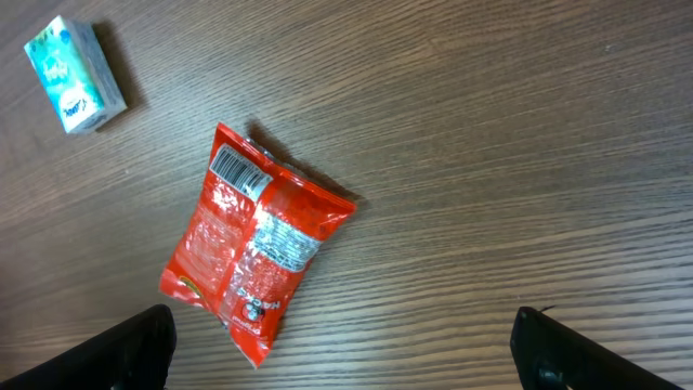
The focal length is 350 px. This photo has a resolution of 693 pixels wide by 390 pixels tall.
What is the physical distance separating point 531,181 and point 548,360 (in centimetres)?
15.3

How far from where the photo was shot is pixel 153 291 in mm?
327

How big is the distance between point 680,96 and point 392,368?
0.800ft

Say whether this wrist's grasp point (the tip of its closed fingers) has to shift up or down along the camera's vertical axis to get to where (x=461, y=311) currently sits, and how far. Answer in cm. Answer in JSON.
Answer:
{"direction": "down", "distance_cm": 4.6}

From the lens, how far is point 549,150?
20.2 centimetres

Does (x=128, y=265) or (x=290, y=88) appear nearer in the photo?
(x=290, y=88)

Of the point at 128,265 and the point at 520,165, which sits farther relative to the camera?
the point at 128,265

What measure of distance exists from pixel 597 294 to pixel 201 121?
0.294 metres

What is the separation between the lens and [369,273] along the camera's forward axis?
0.834ft

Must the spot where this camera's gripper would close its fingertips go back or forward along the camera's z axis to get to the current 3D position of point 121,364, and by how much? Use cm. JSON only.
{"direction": "back", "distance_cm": 2.2}

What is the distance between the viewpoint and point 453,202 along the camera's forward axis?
226 mm

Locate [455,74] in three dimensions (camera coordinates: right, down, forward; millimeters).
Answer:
(67, -71, 209)

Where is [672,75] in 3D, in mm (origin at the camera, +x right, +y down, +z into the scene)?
(169, -61, 178)

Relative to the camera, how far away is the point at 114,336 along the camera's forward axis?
0.237 ft

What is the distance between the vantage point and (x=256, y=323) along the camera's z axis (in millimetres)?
266

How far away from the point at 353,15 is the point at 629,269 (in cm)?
22.4

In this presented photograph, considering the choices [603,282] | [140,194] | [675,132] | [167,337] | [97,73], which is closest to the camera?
[167,337]

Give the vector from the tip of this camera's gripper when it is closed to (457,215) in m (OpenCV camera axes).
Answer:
(0.074, -0.021, 0.132)

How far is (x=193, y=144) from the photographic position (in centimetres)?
27.7

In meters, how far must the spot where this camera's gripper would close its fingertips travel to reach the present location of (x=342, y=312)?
0.182

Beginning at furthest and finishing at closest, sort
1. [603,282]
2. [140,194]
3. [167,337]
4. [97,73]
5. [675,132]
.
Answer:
1. [140,194]
2. [97,73]
3. [603,282]
4. [675,132]
5. [167,337]

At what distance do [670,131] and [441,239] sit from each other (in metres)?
0.135

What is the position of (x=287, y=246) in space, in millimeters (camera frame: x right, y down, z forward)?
(-38, 36, 240)

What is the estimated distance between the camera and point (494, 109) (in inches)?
8.15

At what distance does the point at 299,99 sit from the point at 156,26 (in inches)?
5.11

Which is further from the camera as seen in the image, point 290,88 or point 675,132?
point 290,88

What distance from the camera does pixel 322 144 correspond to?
0.801ft
